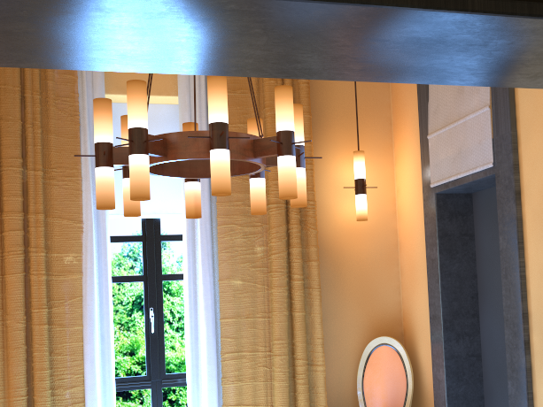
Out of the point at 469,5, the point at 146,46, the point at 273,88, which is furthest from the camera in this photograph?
the point at 273,88

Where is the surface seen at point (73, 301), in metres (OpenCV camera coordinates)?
(-1.34, 0.67, 5.46)

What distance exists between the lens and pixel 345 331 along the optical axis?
6.01 meters

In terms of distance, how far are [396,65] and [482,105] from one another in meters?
2.75

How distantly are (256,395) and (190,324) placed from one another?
709 millimetres

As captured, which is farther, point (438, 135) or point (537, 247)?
point (438, 135)

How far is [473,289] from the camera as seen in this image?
541 cm

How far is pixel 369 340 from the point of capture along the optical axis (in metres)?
6.04

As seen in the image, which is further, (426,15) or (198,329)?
(198,329)

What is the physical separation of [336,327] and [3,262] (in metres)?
2.42

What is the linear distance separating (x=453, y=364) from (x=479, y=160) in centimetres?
148

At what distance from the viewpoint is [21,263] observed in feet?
17.6

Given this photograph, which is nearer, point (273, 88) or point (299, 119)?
point (299, 119)

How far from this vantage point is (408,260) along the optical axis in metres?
6.00

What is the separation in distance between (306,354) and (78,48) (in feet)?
13.4

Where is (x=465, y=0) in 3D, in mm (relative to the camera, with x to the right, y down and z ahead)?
(437, -458, 1764)

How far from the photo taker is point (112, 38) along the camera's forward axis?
189 centimetres

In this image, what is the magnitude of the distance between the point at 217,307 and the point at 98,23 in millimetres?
4126

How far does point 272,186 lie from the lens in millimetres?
5796

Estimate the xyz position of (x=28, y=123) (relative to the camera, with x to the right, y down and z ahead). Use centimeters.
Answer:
(-162, -53, 549)

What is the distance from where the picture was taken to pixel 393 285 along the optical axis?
614 cm

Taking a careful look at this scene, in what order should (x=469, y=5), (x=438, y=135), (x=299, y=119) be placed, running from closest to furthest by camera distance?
(x=469, y=5), (x=299, y=119), (x=438, y=135)

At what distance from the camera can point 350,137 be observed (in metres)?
6.21
